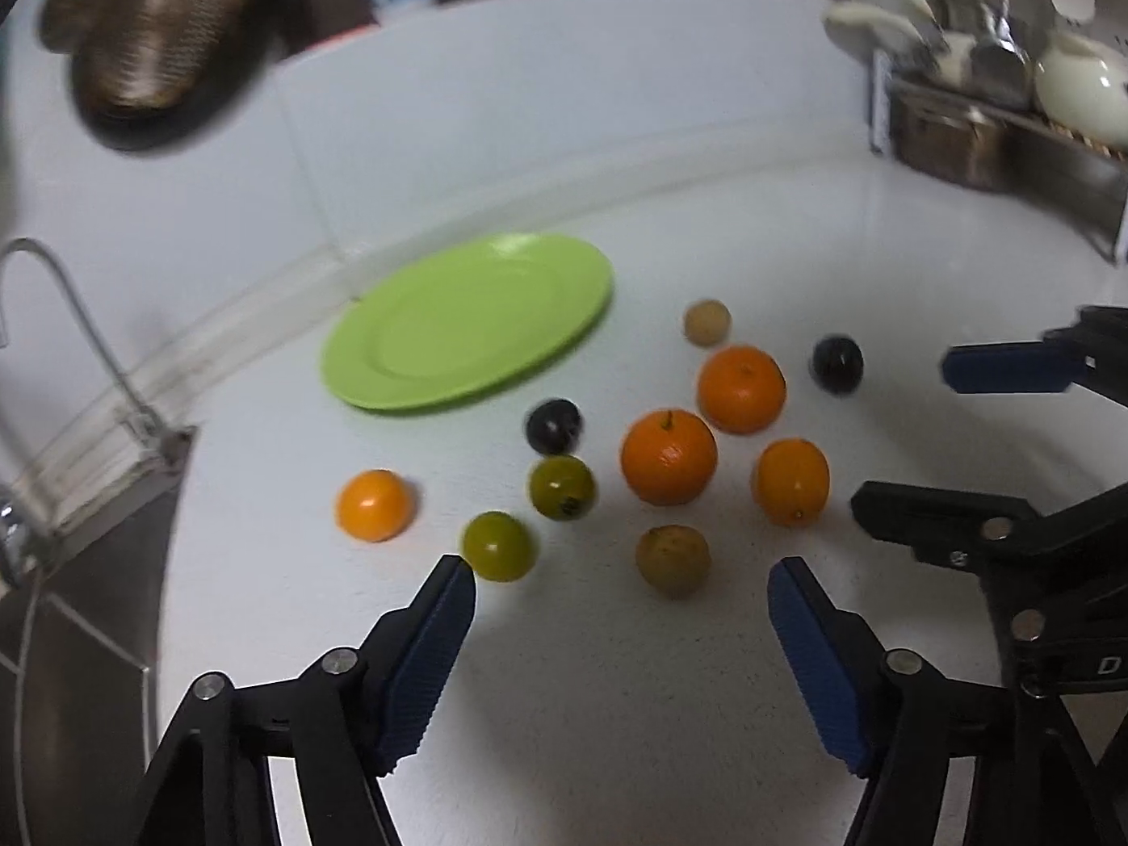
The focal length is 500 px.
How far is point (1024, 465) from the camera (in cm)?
18.9
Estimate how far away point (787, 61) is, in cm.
46.3
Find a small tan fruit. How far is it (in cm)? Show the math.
Pixel: (673, 558)
Edge pixels: (636, 561), (710, 561)
Apparent size = 710 - 636 = 74 px
True size ≈ 2.7 cm
Depth = focal length * true size / apparent size = 500 * 2.7 / 74 = 18.2 cm
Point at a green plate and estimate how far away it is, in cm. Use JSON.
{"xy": [463, 321], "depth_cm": 33.8}
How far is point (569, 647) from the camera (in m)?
0.169
